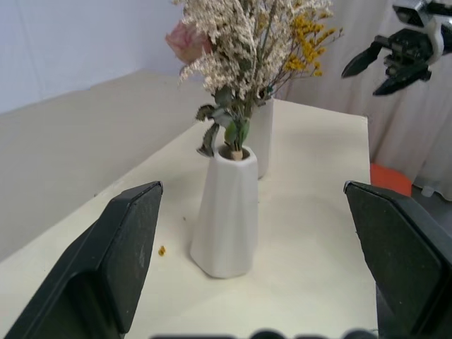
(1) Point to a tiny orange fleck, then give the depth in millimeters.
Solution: (x=162, y=251), 335 millimeters
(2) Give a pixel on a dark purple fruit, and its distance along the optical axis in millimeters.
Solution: can't see any dark purple fruit
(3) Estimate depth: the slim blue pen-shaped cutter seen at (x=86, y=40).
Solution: slim blue pen-shaped cutter not visible
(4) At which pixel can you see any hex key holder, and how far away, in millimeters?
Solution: can't see any hex key holder
